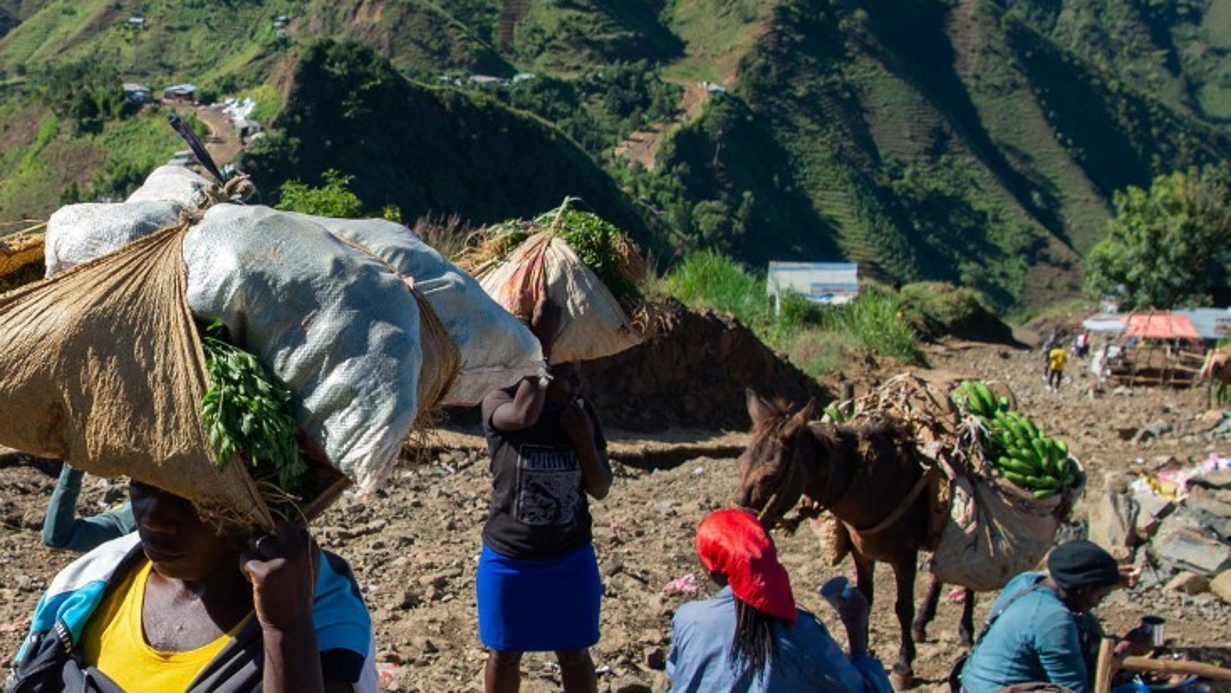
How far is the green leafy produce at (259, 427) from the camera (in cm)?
196.1
